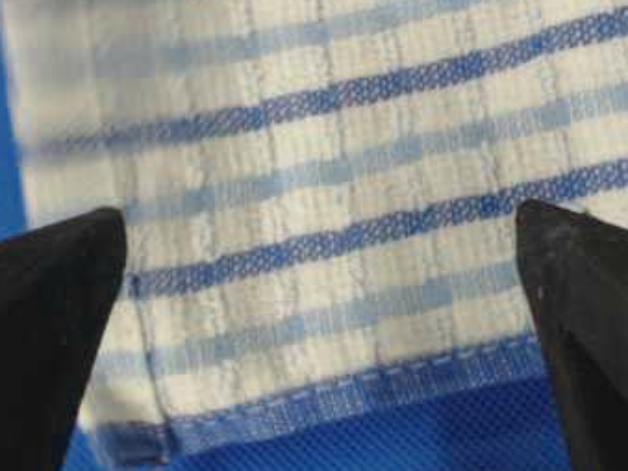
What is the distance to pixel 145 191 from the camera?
0.719ft

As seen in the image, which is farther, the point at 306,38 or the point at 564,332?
the point at 306,38

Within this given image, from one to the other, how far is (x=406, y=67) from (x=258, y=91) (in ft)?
0.09

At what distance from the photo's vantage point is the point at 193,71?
0.22 meters

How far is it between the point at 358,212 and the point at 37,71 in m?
0.07

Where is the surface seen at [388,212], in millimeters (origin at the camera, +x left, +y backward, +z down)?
(-13, -219, -4)

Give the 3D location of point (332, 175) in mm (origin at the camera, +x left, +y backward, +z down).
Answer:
(-3, -222, -11)

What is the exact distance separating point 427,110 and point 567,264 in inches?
3.68

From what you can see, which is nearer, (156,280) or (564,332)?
(564,332)

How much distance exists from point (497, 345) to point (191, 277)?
0.180 ft

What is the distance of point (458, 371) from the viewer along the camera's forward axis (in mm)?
209

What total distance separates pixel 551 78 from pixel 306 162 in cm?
4.8

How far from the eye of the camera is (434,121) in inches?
8.73

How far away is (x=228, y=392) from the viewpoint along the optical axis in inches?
8.23

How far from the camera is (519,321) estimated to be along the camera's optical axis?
0.21m

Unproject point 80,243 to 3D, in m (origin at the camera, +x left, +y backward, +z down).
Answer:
(0.027, -0.141, 0.001)

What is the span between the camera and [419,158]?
0.724ft

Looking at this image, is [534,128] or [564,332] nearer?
[564,332]

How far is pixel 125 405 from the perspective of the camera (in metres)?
0.21

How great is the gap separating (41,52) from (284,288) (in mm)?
66

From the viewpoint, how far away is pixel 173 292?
0.697 ft
